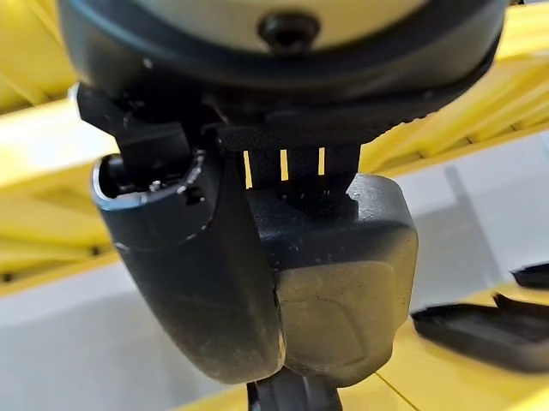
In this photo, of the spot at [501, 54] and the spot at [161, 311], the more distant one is the spot at [501, 54].
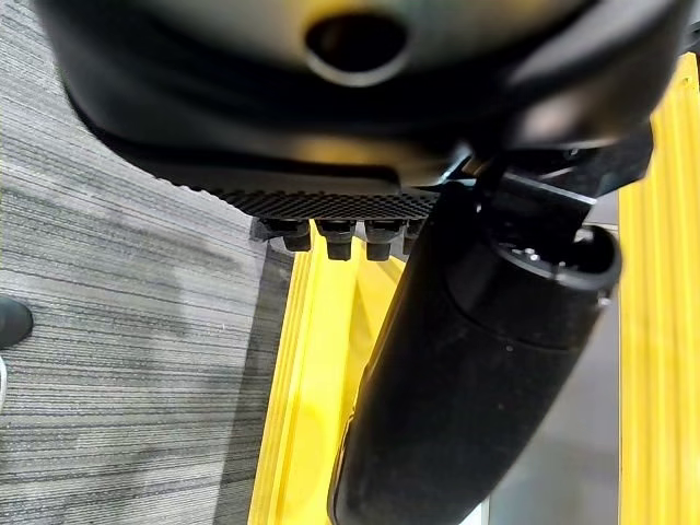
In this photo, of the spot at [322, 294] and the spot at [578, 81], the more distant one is the spot at [322, 294].
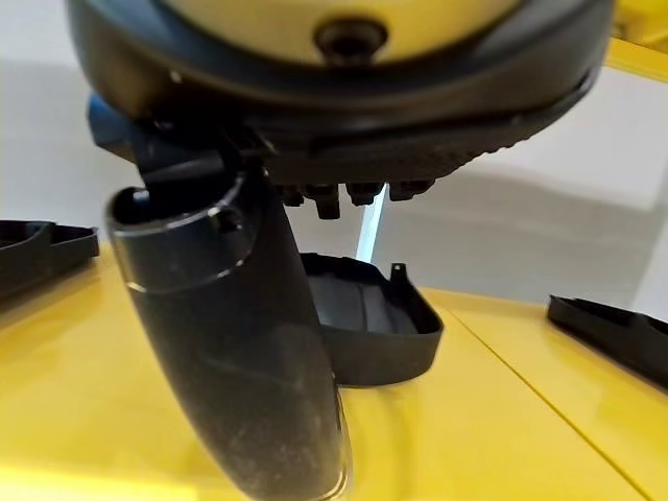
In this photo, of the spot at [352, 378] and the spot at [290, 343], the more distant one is the spot at [352, 378].
